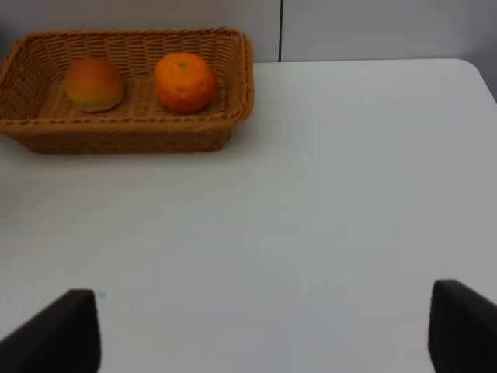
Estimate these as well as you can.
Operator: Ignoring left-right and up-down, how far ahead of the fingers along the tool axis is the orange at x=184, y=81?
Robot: 44.3 centimetres
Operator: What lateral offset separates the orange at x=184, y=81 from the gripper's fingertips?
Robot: 7.5 centimetres to the left
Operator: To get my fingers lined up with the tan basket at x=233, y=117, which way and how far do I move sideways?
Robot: 1.8 centimetres to the left
